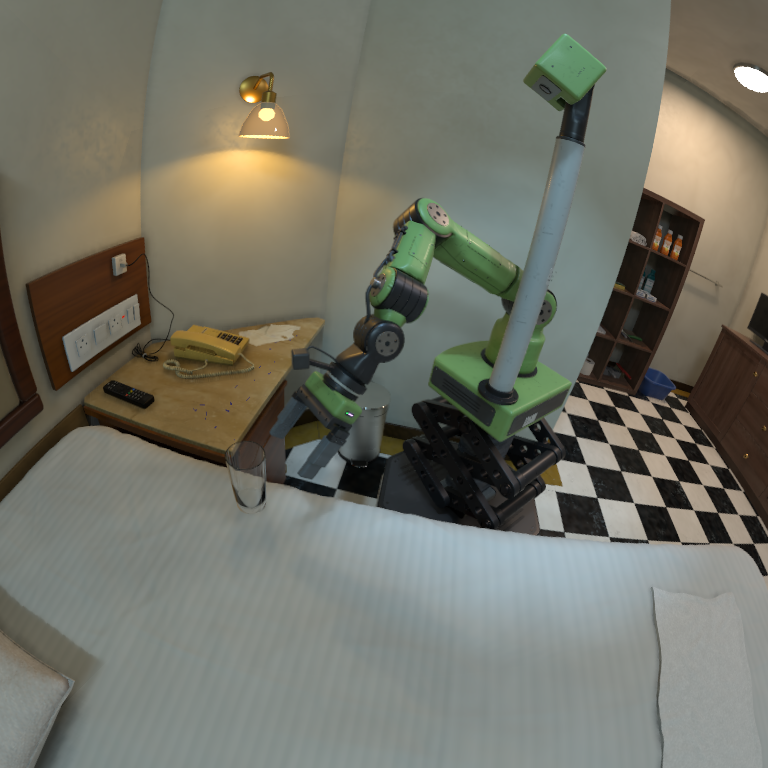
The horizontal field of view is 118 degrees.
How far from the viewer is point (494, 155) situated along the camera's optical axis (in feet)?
3.432

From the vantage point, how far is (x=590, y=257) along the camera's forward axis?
1.162m

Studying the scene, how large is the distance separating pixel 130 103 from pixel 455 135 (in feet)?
3.261

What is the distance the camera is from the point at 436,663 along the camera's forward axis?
0.446m

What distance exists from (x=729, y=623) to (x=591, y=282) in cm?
118.6

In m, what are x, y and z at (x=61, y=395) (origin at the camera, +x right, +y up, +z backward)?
(-0.825, -0.029, -0.707)

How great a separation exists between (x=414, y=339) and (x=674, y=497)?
1.683 m

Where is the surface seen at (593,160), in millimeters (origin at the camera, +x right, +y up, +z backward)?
(718, 766, -981)

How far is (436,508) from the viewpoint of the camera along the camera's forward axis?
3.519 feet

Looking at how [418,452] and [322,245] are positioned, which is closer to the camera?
[418,452]

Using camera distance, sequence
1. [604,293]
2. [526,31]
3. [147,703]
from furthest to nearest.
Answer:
[604,293] > [526,31] > [147,703]

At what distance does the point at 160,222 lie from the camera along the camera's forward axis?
0.901 meters

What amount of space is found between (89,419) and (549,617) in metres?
1.205

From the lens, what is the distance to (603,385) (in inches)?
98.88

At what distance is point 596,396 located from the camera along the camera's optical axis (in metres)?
2.371

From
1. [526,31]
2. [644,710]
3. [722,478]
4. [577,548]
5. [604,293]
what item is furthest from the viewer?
[722,478]

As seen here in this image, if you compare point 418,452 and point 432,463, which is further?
point 432,463

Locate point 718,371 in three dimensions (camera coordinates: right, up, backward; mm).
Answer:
(2640, 99, -2119)

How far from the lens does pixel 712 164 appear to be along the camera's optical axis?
176.7cm

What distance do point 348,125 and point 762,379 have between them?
2901 millimetres

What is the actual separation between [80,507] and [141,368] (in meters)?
0.525

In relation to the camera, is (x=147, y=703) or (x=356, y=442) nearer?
(x=147, y=703)

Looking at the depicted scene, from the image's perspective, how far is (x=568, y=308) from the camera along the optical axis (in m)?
1.276
